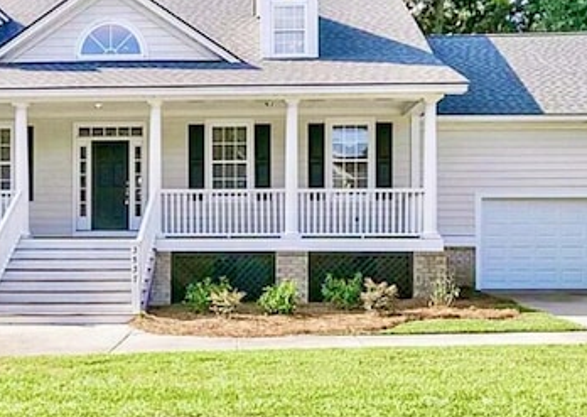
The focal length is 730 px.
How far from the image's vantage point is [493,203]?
15.7 meters

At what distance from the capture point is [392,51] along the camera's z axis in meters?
14.2

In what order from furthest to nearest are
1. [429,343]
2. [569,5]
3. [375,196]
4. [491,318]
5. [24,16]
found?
1. [569,5]
2. [24,16]
3. [375,196]
4. [491,318]
5. [429,343]

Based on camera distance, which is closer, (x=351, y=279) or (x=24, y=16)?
(x=351, y=279)

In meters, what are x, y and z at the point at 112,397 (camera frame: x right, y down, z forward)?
(-1.54, 1.60, 6.09)

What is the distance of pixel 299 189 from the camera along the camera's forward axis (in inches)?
528

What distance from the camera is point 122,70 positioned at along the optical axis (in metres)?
13.3

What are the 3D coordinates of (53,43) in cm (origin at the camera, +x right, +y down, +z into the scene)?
(-469, -323, 1387)

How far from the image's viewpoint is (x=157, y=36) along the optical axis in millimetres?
13934

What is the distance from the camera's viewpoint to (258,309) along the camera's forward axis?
1187 cm

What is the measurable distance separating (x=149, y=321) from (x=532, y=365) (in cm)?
540

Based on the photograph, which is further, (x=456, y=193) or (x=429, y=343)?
(x=456, y=193)

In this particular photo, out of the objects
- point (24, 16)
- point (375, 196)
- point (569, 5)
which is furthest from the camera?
point (569, 5)

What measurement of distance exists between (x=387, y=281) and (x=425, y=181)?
1913mm

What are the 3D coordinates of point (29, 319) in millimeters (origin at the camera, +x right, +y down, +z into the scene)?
(-3965, 1675, 10652)

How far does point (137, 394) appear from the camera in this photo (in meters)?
6.21

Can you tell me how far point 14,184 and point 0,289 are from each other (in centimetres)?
256

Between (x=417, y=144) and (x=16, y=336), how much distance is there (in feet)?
27.9

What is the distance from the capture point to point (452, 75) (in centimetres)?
1275

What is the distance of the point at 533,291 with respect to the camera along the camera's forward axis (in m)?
15.5

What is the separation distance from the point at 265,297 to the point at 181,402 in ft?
19.3

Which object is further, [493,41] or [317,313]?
[493,41]

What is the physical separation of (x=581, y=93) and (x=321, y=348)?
10.1m
